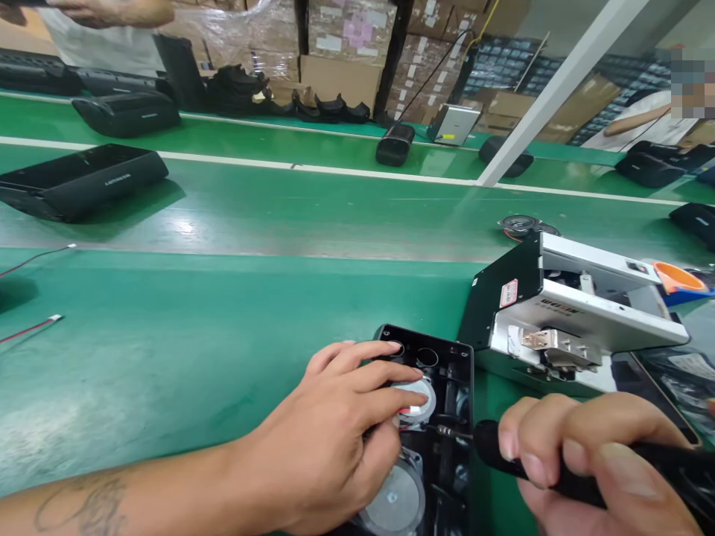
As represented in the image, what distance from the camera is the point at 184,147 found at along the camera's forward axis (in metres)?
0.78

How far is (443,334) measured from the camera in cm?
31.5

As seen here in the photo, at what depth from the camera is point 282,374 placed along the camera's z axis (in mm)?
256

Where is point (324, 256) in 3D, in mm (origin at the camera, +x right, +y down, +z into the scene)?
(-55, -25, 391)

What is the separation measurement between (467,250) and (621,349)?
275 mm

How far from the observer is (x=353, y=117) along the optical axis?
0.96m

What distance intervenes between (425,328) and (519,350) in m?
0.11

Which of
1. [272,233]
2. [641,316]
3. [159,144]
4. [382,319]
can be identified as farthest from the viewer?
[159,144]

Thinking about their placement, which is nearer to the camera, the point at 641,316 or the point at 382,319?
the point at 641,316

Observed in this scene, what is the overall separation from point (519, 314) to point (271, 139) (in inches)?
43.53

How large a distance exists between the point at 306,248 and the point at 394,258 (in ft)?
0.51

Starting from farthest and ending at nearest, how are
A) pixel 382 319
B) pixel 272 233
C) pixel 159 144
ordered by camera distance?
pixel 159 144 → pixel 272 233 → pixel 382 319

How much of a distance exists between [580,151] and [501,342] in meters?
2.23

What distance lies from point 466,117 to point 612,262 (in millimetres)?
951

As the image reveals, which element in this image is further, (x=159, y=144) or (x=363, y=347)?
(x=159, y=144)

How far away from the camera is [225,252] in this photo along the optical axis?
36.6 centimetres

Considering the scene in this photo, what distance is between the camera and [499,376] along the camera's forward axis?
0.923ft

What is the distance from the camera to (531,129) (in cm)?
54.9

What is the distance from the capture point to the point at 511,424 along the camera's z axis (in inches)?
5.45

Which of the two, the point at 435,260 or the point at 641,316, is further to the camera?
the point at 435,260

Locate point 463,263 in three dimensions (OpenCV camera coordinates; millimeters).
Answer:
(191, -10, 425)

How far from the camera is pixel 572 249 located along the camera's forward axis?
25.8cm

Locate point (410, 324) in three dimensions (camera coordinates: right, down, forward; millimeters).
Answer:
(72, 103, 320)
